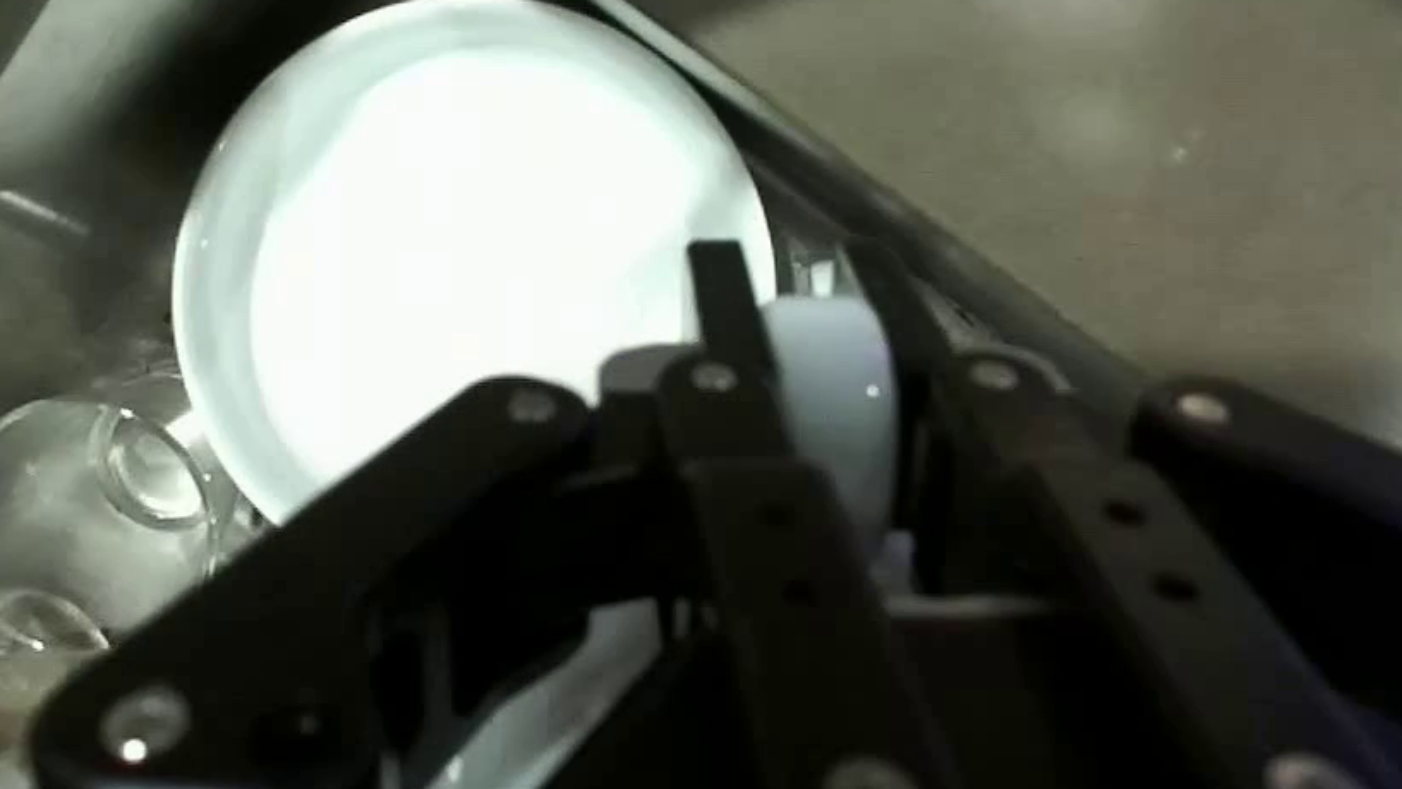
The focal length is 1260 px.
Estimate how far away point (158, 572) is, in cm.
36.7
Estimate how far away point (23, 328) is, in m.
0.361
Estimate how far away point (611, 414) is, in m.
0.130
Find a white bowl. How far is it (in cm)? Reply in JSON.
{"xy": [472, 168], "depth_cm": 35.9}
